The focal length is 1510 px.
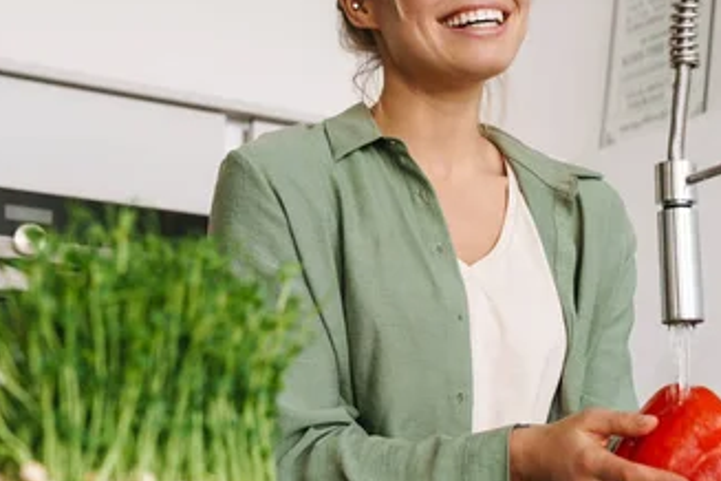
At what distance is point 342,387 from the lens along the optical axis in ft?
4.42

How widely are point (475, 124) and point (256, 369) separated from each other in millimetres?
898

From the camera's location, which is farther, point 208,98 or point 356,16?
point 208,98

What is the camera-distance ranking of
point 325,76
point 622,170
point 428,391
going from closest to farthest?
point 428,391
point 622,170
point 325,76

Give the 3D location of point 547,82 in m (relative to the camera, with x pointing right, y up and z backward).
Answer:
(0.42, 0.35, -3.39)

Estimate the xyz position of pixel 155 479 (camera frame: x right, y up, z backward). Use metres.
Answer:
(-0.08, -0.10, -0.63)

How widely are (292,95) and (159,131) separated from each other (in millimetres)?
452

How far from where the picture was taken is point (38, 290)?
66 centimetres

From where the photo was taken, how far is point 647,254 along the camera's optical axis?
9.01 ft

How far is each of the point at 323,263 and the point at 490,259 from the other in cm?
20

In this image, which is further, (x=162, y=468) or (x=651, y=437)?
(x=651, y=437)

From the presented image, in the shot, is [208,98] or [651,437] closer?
[651,437]

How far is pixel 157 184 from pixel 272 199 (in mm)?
1621

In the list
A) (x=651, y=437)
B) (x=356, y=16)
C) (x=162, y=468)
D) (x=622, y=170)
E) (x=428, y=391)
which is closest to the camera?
(x=162, y=468)

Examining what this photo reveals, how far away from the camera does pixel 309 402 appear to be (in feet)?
3.97

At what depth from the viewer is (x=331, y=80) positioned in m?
3.32

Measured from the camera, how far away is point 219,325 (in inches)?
26.6

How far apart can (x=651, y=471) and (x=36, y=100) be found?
201 cm

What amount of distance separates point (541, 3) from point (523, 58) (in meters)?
0.13

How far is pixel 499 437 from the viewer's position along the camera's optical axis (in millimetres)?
1059

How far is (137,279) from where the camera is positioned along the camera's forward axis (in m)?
0.67

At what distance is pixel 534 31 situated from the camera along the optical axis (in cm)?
346

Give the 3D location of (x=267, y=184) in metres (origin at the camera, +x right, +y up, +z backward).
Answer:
(-0.08, 0.05, -1.29)
